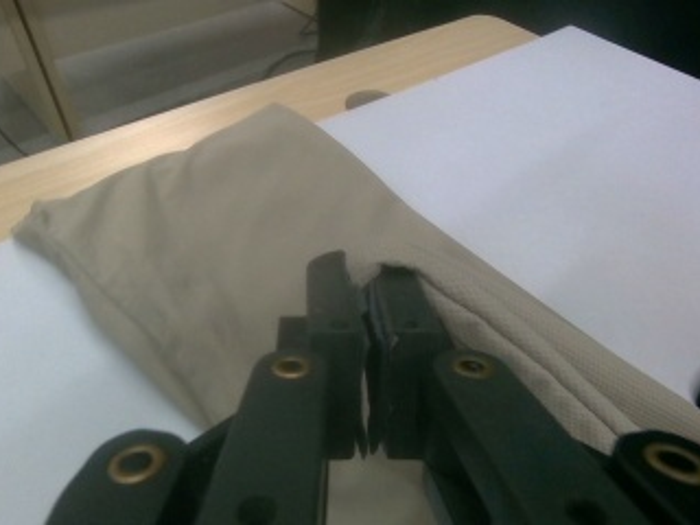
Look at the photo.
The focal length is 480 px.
Depth of the trousers at pixel [206, 230] from the viewer?
approximately 26 cm
For my depth test, please say which of the spot at [103, 110] and the spot at [33, 480] is the farther object.
the spot at [103, 110]
What's the z-distance of the spot at [86, 215] from the camera?
approximately 25 cm
Camera distance of the spot at [211, 390]?
approximately 19 cm
Can you estimate how far the trousers at pixel [206, 230] is from the spot at [171, 200]?
approximately 3 cm
